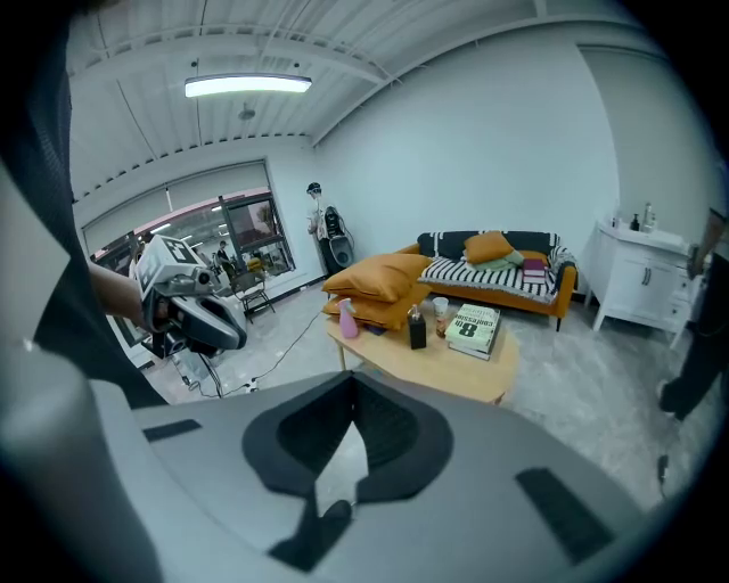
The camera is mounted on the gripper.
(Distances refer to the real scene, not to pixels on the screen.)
[request] Measure how far the spot at column 252, row 220 and the spot at column 265, row 208 are from each other. Roughly is fine.
[reply] ~0.3 meters.
[request] If I'm looking through this camera, how far away is the spot at column 265, row 208? Roughly is fine.
[reply] ~2.9 meters.
[request] Estimate the camera's range to the spot at column 406, row 236. Roughly is fine.
[reply] ~2.4 meters.
[request] What's the as-the-crow-flies distance from the spot at column 283, row 363 to the spot at column 232, row 257? Roughly is fine.
[reply] ~2.4 meters.
[request] how far away is the spot at column 283, row 363 from the camera in this shot
Roughly is fine.
[reply] ~1.4 meters.
[request] What distance is the spot at column 232, row 257 from the camera at? Roughly is fine.
[reply] ~2.7 meters.
